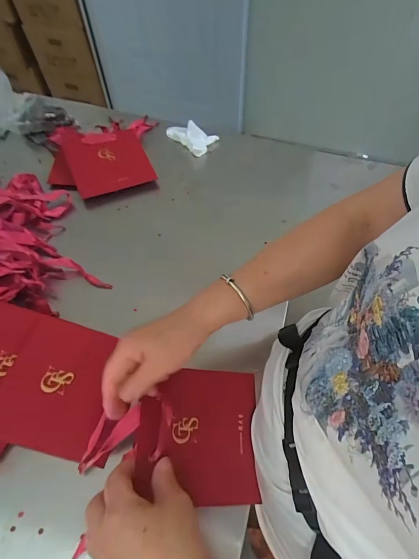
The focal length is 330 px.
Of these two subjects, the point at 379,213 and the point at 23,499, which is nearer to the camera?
the point at 379,213

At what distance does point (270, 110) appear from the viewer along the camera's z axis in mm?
501

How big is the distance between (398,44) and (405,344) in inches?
16.40

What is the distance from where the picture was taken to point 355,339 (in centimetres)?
25.5

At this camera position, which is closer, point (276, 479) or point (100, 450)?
point (276, 479)

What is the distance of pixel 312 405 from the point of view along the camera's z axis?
0.812 ft

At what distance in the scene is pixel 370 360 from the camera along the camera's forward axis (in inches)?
8.81

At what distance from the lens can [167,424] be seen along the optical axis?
14.55 inches

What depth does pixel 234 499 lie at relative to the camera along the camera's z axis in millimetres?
347

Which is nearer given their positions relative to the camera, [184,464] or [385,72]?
[184,464]

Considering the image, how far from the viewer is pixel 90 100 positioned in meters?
2.271

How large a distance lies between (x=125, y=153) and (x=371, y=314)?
0.592 m

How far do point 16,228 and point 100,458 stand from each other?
0.369 m

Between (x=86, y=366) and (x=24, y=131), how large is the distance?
0.562 m

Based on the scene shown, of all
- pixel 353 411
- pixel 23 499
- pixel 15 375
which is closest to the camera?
pixel 353 411

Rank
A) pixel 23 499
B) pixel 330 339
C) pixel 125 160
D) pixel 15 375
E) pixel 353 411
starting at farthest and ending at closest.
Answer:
pixel 125 160 → pixel 15 375 → pixel 23 499 → pixel 330 339 → pixel 353 411

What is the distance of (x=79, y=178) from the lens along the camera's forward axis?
2.089 feet

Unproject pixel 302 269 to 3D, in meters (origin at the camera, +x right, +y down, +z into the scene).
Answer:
(0.097, -0.010, 0.333)

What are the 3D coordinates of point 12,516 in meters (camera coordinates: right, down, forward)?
(-0.197, 0.241, 0.359)

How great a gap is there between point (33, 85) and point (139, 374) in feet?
8.825

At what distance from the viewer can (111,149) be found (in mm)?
665

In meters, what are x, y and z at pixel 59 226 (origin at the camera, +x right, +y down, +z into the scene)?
(-0.251, -0.089, 0.588)

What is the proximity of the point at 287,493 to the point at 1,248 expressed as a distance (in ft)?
1.559
